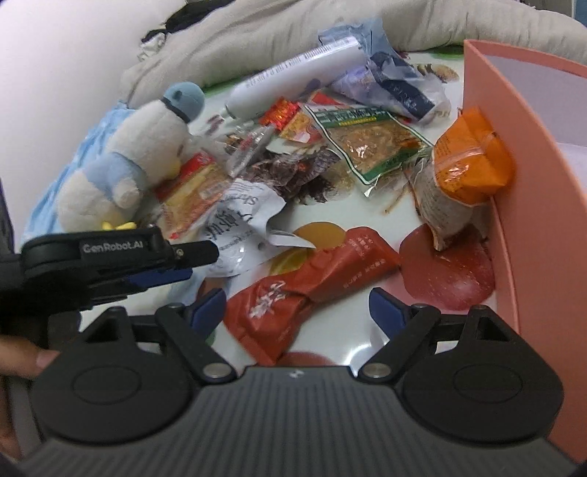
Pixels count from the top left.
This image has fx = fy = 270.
How far back from the lens is the spot at pixel column 447, row 161?
Answer: About 18.6 centimeters
Which one is more in the foreground, the spot at pixel column 164, row 101 or the spot at pixel column 216, row 86?
Answer: The spot at pixel column 164, row 101
Depth of the spot at pixel column 507, row 308 from the viewer?
Answer: About 13.6 centimeters
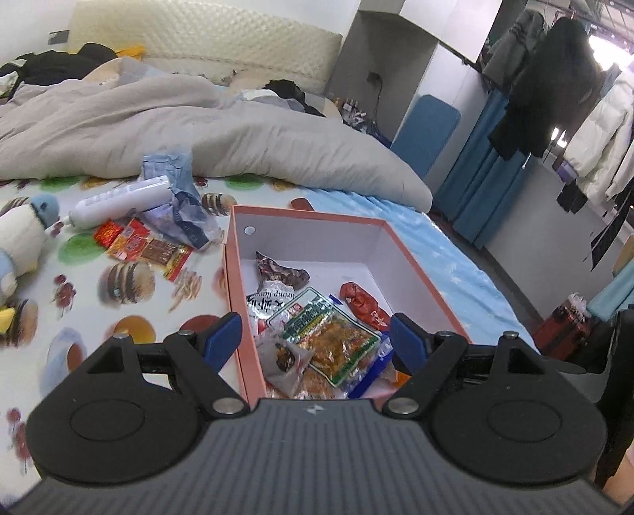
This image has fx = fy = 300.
How far back from the lens is the spot at pixel column 331, row 223?
Answer: About 55.6 centimeters
Which one is more in the foreground, the spot at pixel column 551, row 119 or the spot at pixel column 425, row 117?
Answer: The spot at pixel column 551, row 119
Depth of the spot at pixel column 441, row 284 from the viewer?
Answer: About 68.8 centimeters
